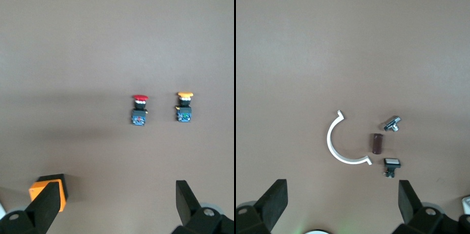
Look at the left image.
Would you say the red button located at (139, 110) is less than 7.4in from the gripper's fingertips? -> no
